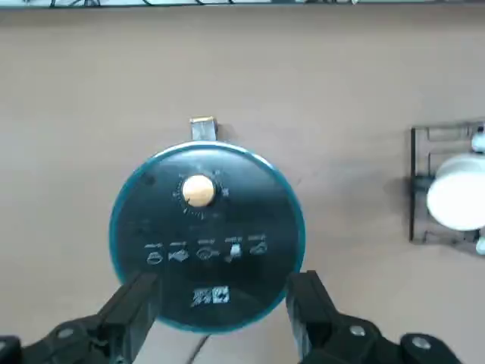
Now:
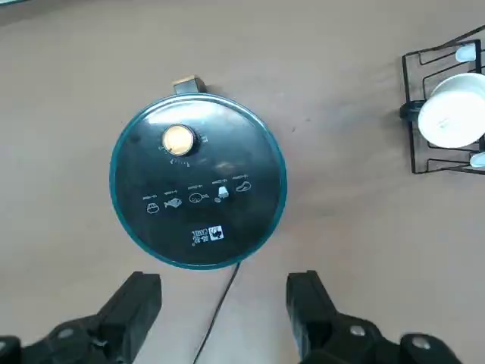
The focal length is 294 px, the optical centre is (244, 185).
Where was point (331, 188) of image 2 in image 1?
[328, 246]
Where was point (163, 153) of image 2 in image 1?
[176, 200]
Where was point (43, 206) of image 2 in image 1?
[14, 222]
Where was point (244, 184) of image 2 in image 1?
[260, 246]
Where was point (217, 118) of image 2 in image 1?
[242, 173]
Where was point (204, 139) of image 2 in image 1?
[225, 193]
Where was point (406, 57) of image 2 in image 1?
[415, 130]
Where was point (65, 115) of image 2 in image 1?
[61, 129]
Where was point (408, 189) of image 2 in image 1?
[403, 257]
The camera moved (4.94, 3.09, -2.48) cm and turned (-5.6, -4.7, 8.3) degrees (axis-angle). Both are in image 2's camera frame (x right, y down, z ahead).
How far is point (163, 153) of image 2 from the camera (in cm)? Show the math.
Match in image 1: (176, 200)
Lens distortion: small
Without the rotation = (176, 200) rotated by (5.6, 4.7, -8.3) degrees = (202, 179)
Disparity in x = 202 − 163 = 39 px
Pixels from centre = 202 − 244 = -42 px
Depth = (focal length × move right − pixels from centre × move ahead) ÷ disparity = (294 × 4.94 − (-42) × (-2.48)) ÷ 39 = (1452.36 − 104.16) ÷ 39 = 1348.2 ÷ 39 = 34.6 cm
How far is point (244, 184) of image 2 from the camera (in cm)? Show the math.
Match in image 1: (260, 246)
Lens distortion: small
Without the rotation = (260, 246) rotated by (5.6, 4.7, -8.3) degrees = (290, 212)
Disparity in x = 290 − 244 = 46 px
Pixels from centre = 290 − 244 = 46 px
Depth = (focal length × move right − pixels from centre × move ahead) ÷ disparity = (294 × 4.94 − 46 × (-2.48)) ÷ 46 = (1452.36 − (-114.08)) ÷ 46 = 1566.44 ÷ 46 = 34.1 cm
